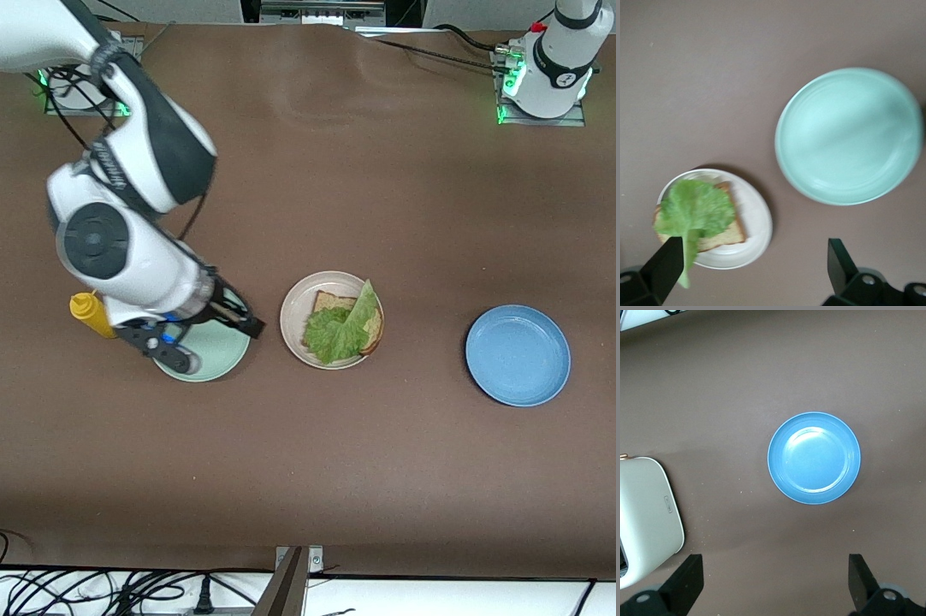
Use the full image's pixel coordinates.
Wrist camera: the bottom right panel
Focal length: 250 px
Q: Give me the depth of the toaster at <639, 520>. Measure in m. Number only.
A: 0.425
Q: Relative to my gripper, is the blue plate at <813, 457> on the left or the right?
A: right
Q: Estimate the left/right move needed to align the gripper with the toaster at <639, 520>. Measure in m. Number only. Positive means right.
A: -0.256
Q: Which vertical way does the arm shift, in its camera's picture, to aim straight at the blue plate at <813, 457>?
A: up
